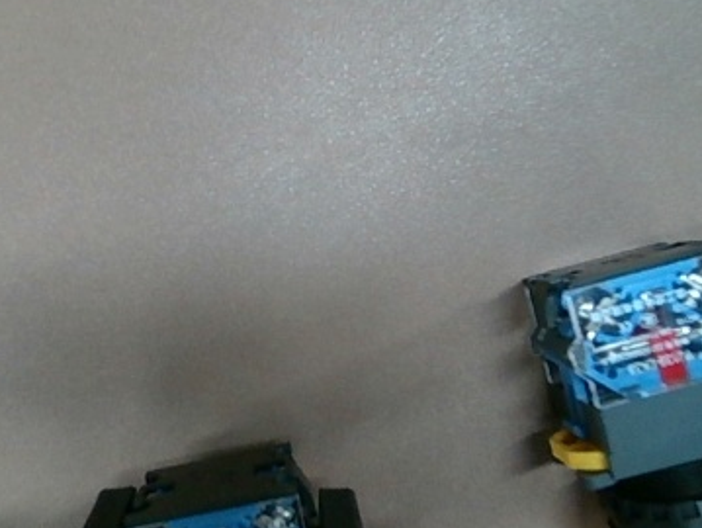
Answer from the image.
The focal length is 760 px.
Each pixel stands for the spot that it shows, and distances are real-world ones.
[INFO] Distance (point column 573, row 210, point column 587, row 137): 0.6 inches
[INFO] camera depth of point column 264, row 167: 6.6 inches
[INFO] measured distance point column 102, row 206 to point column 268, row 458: 2.6 inches
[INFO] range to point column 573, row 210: 6.8 inches
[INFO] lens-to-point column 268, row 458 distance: 6.2 inches
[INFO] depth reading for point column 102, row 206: 6.5 inches
